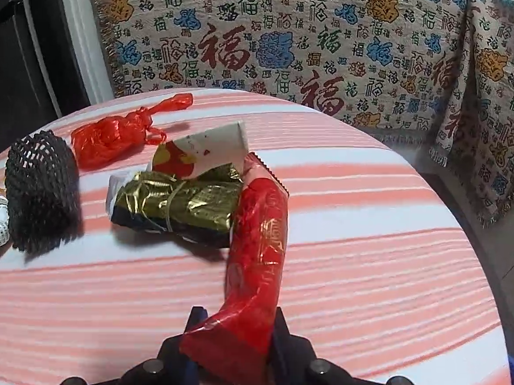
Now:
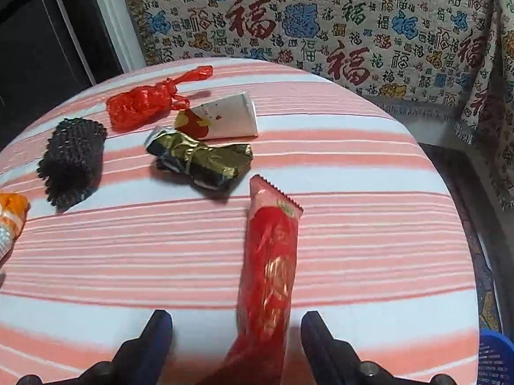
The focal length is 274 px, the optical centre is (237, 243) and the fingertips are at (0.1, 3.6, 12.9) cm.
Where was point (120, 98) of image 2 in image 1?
[87, 130]
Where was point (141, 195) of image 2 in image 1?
[116, 250]
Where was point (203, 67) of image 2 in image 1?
[181, 95]
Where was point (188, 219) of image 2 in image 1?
[174, 283]
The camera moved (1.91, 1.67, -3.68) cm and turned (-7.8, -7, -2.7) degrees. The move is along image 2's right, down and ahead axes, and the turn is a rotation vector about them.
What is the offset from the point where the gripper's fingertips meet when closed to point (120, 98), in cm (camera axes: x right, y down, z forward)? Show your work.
In image 1: (87, 130)
Lens distortion: too large to triangulate
Estimated depth ~ 25.0 cm
Right of the camera ~ -12.9 cm
Down from the camera ~ -16.0 cm
Offset = (right, down, depth) - fingertips = (-12.9, -16.0, 25.0) - (0.1, 3.6, 12.9) = (-13.0, -19.6, 12.1) cm
Between the fingers? no
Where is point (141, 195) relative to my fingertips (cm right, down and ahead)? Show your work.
In image 1: (116, 250)
Lens distortion: too large to triangulate
Estimated depth ~ 20.3 cm
Right of the camera ~ -7.5 cm
Down from the camera ~ -3.8 cm
Offset = (right, down, depth) - fingertips = (-7.5, -3.8, 20.3) - (0.1, 3.6, 12.9) = (-7.6, -7.4, 7.4) cm
Between the fingers? no
